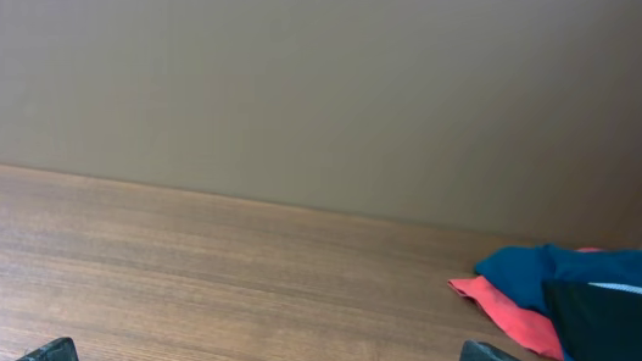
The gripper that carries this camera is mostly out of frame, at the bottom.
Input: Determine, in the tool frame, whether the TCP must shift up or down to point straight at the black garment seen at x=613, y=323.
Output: down
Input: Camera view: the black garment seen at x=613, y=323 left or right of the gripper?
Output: right
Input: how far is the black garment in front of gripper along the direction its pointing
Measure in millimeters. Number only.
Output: 206
